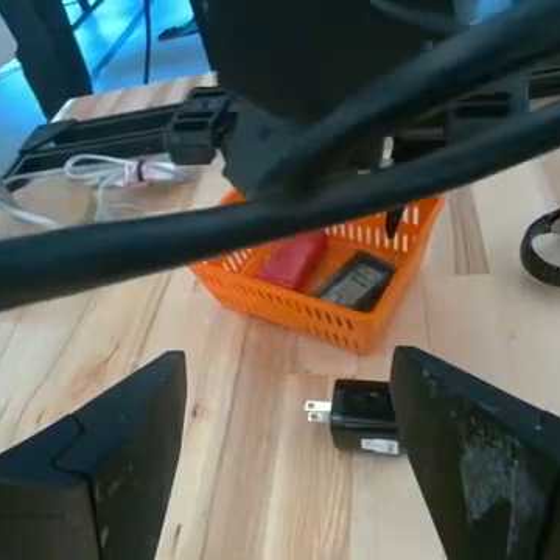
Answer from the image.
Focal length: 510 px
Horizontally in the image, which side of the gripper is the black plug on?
right
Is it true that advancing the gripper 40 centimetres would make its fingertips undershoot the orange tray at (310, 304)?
no
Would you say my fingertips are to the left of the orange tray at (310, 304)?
yes
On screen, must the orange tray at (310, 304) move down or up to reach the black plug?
down
